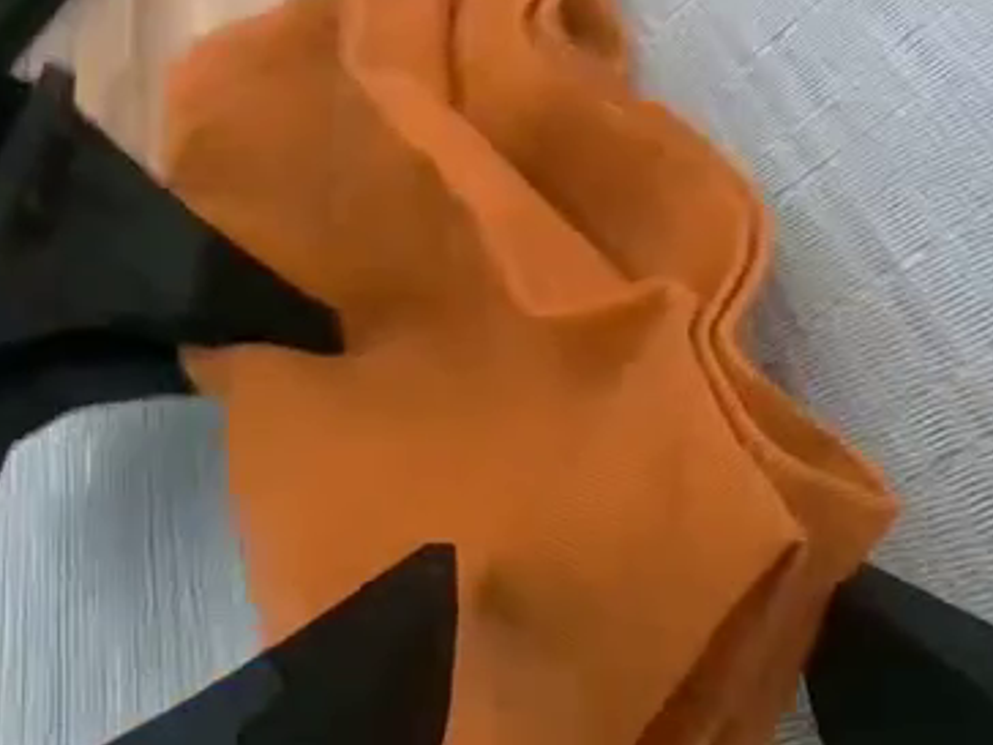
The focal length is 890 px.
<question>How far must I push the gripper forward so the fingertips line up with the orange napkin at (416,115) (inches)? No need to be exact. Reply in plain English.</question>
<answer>The fingertips would draw even with the orange napkin after a forward move of 3 in.</answer>
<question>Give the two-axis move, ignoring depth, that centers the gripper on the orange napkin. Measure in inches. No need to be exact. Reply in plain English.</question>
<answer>The alignment correction needed for the orange napkin in the gripper's frame is 1 in to the left and 2 in up.</answer>
